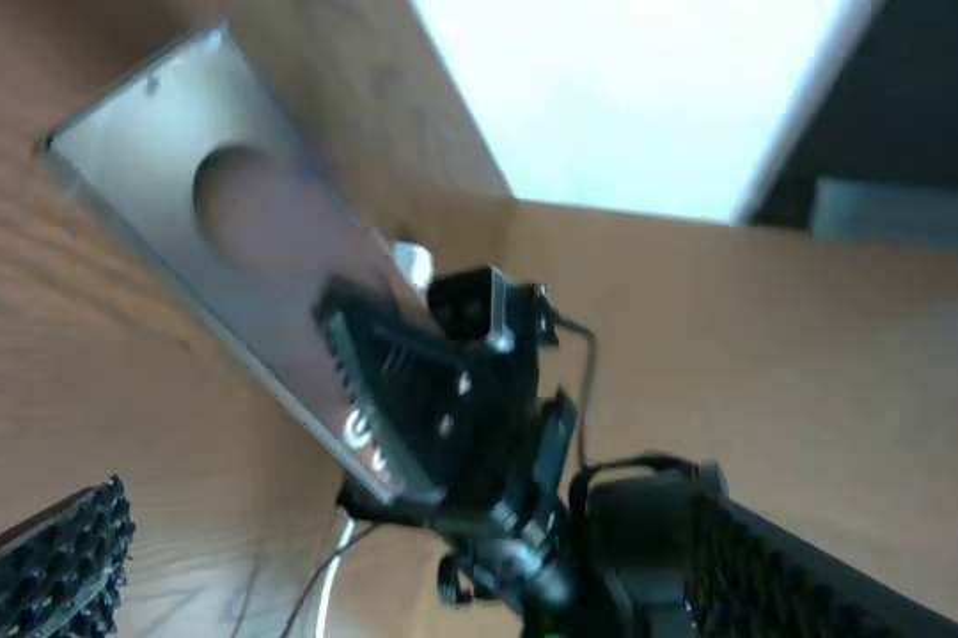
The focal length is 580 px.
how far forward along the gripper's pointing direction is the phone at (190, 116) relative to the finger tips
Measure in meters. ~0.100 m
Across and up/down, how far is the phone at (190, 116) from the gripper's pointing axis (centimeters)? Left: 6.5 cm / up: 5.3 cm
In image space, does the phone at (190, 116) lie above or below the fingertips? Above
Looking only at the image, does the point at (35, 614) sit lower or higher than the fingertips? Lower
